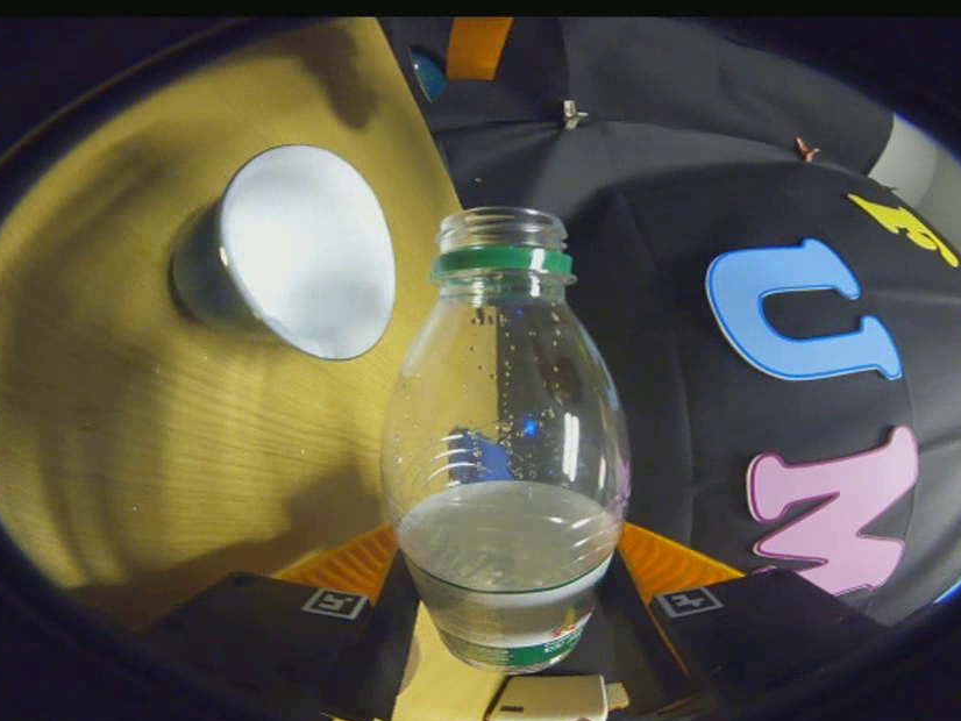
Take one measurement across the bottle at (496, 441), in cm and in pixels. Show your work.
True size ≈ 5.8 cm
Endpoints: (383, 441), (627, 441)
Size in pixels = 627 − 383 = 244 px
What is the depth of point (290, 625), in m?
0.05
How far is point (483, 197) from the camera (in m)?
0.48
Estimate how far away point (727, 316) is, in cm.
44.4
